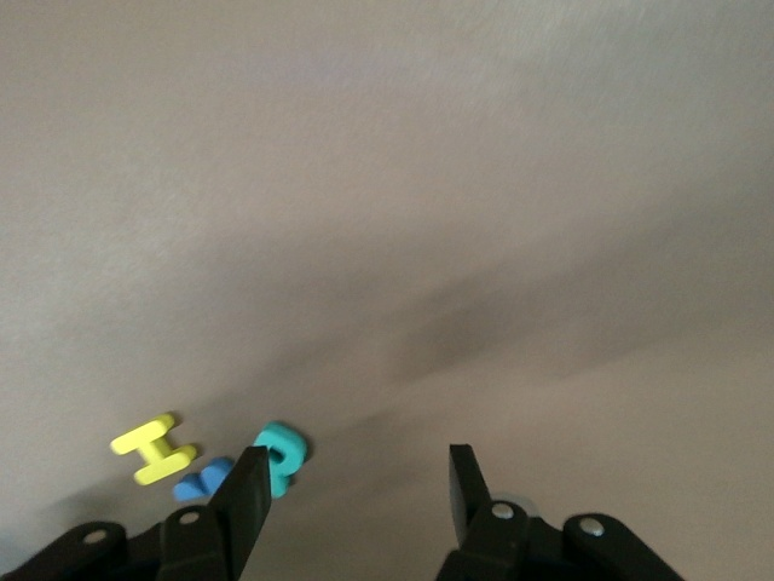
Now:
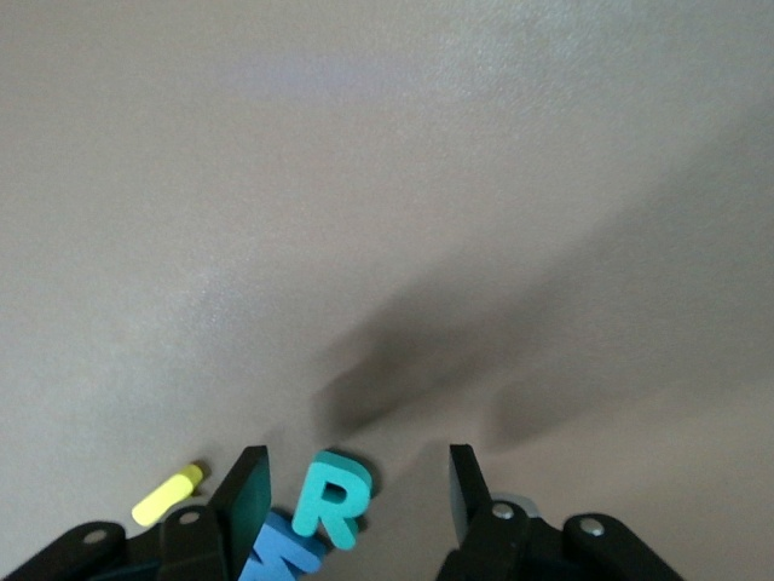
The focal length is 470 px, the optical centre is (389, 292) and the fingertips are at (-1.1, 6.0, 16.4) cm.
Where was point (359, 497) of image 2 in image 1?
[294, 461]
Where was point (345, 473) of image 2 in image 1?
[286, 443]
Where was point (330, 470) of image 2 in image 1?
[275, 439]
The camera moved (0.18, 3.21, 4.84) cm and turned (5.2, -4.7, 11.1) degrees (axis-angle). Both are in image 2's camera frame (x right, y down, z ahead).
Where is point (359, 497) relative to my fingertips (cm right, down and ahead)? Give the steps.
Match in image 1: (294, 461)
Lens distortion: small
Without the rotation = (294, 461) rotated by (-5.2, 4.7, -11.1) degrees = (370, 521)
Parallax in y = 521 − 497 = 24 px
Pixels from centre = 521 − 292 = 229 px
Depth = (focal length × move down − pixels from centre × move ahead) / parallax = (470 × 3.21 − 229 × 4.84) / 24 = (1508.7 − 1108.36) / 24 = 400.34 / 24 = 16.7 cm
Right of the camera = (x − centre x) × depth / focal length = (359 − 389) × 16.7 / 470 = -1.1 cm
Down from the camera = (y − centre y) × depth / focal length = (497 − 292) × 16.7 / 470 = 7.3 cm
From the fingertips = (right, down, depth) − fingertips = (-1.1, 7.3, 16.7) − (-1.1, 6.0, 16.4) = (0.0, 1.3, 0.3) cm
Between the fingers? maybe
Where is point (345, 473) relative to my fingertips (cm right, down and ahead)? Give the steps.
Match in image 1: (286, 443)
Lens distortion: small
Without the rotation = (286, 443) rotated by (-5.2, 4.7, -11.1) degrees = (358, 503)
Parallax in y = 503 − 473 = 30 px
Pixels from centre = 503 − 292 = 211 px
Depth = (focal length × move down − pixels from centre × move ahead) / parallax = (470 × 3.21 − 211 × 4.84) / 30 = (1508.7 − 1021.24) / 30 = 487.46 / 30 = 16.2 cm
Right of the camera = (x − centre x) × depth / focal length = (345 − 389) × 16.2 / 470 = -1.5 cm
Down from the camera = (y − centre y) × depth / focal length = (473 − 292) × 16.2 / 470 = 6.2 cm
From the fingertips = (right, down, depth) − fingertips = (-1.5, 6.2, 16.2) − (-1.1, 6.0, 16.4) = (-0.4, 0.2, -0.2) cm
Between the fingers? yes
